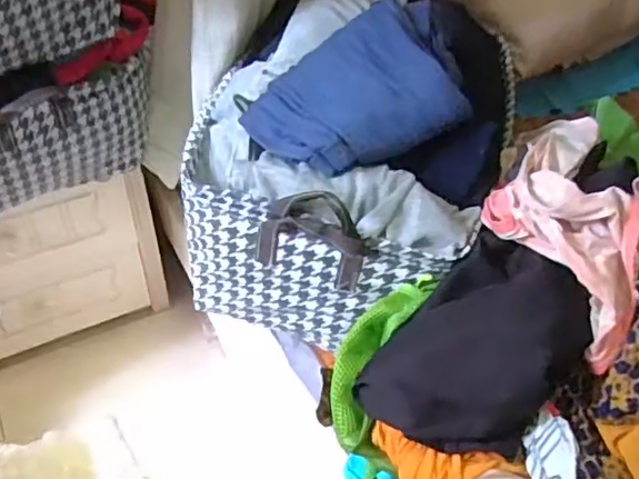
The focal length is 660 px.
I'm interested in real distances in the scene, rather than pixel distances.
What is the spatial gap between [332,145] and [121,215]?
0.595 metres

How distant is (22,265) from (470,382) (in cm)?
82.5

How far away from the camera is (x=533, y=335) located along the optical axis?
19.49 inches

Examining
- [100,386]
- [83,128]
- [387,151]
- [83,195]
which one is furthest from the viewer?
[100,386]

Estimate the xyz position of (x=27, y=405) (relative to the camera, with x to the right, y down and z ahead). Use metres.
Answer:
(-0.532, 0.301, 1.197)

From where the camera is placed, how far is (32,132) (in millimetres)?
813

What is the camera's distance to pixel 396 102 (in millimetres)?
616

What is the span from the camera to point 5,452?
0.241 m

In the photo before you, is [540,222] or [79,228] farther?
[79,228]

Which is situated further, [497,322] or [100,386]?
[100,386]

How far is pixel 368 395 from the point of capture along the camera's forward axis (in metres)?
0.545

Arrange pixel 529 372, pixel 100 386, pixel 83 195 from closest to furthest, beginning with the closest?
pixel 529 372 < pixel 83 195 < pixel 100 386

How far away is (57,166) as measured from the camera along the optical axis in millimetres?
883

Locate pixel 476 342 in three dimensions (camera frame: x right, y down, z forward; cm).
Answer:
(12.4, 8.2, 51.7)

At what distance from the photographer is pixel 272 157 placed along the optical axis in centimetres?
63.0

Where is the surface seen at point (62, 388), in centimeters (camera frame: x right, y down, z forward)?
(-47.8, 27.7, 122.4)

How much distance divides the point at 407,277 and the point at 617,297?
18.2 cm

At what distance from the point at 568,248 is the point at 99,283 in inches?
35.94

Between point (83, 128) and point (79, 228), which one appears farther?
point (79, 228)

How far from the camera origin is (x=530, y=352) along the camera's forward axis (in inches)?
19.42

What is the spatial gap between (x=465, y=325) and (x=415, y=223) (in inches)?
4.40

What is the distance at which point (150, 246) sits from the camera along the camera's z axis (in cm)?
122.2

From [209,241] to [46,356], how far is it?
79.5 centimetres
